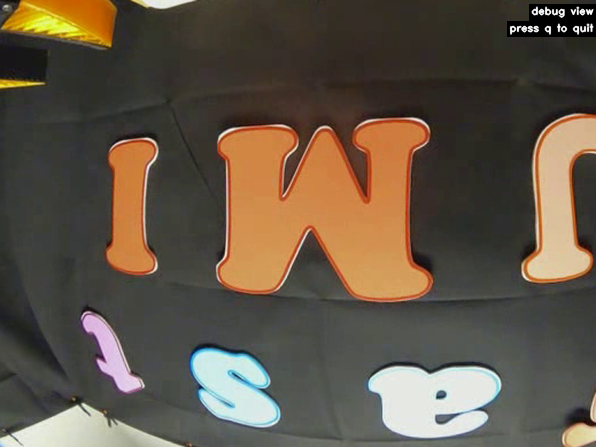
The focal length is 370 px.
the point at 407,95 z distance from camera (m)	0.51
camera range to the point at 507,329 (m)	0.51
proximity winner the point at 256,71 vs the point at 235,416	point at 256,71
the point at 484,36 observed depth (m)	0.47
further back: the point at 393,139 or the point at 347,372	point at 347,372
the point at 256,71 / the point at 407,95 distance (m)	0.26
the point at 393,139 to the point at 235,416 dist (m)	0.74
